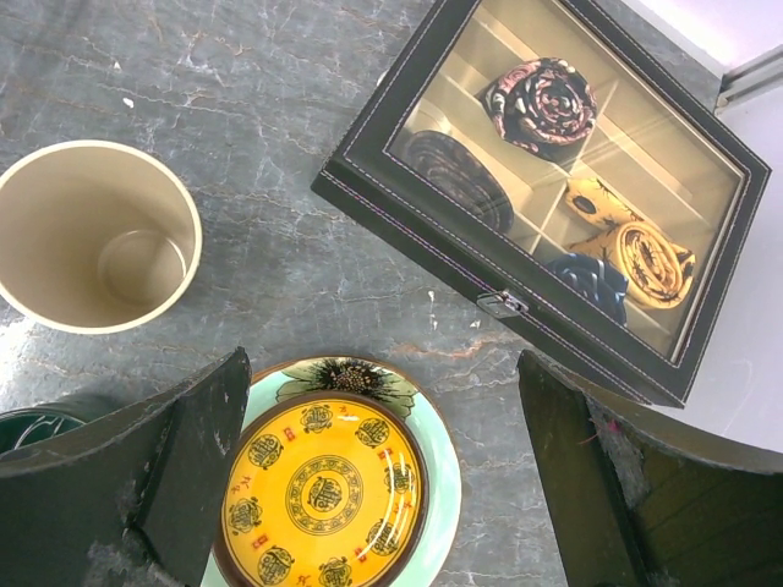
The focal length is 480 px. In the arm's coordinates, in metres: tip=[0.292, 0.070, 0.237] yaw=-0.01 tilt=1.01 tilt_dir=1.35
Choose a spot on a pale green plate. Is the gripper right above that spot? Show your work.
Pale green plate: at (443, 471)
Spot straight below the gripper: (291, 354)
Error right in the picture ≈ 0.108 m
Error up in the picture ≈ -0.086 m
Picture right, in the arm's axes = (cos(yaw), sin(yaw)) = (cos(-0.01), sin(-0.01)) = (1.000, -0.010)
Picture up, in the arm's axes = (-sin(yaw), cos(yaw)) = (0.010, 1.000)
Move = error right × picture right + error up × picture up = 0.108 × (1.000, -0.010) + (-0.086) × (0.010, 1.000) = (0.107, -0.087) m
Goal = tip + move = (0.292, 0.070) + (0.107, -0.087) = (0.399, -0.017) m
Length of the move = √(0.107² + (-0.087)²) = 0.138 m
Lined up (within 0.02 m)? 0.138 ≥ 0.02, so no
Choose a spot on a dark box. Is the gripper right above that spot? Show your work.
Dark box: at (404, 196)
Spot straight below the gripper: (291, 354)
Error right in the picture ≈ 0.061 m
Error up in the picture ≈ 0.104 m
Picture right, in the arm's axes = (cos(yaw), sin(yaw)) = (cos(-0.01), sin(-0.01)) = (1.000, -0.010)
Picture up, in the arm's axes = (-sin(yaw), cos(yaw)) = (0.010, 1.000)
Move = error right × picture right + error up × picture up = 0.061 × (1.000, -0.010) + 0.104 × (0.010, 1.000) = (0.062, 0.103) m
Goal = tip + move = (0.292, 0.070) + (0.062, 0.103) = (0.354, 0.173) m
Length of the move = √(0.062² + 0.103²) = 0.120 m
Lined up (within 0.02 m)? 0.120 ≥ 0.02, so no
